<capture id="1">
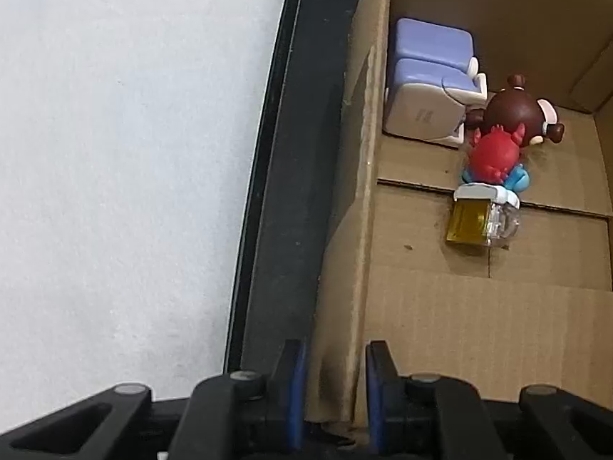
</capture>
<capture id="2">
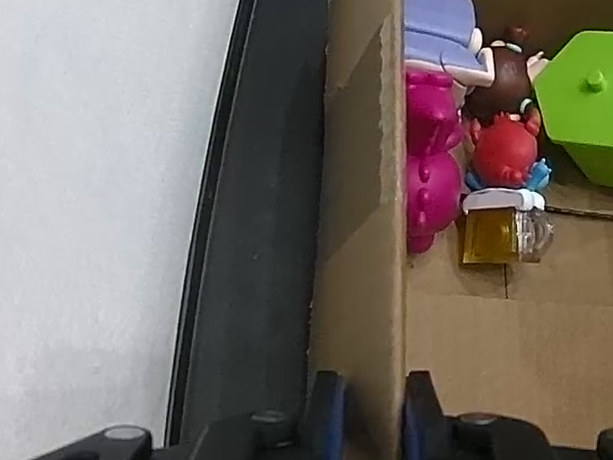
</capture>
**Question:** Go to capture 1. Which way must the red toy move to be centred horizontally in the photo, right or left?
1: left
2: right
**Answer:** 1: left

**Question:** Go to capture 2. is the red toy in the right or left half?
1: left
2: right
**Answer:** 2: right

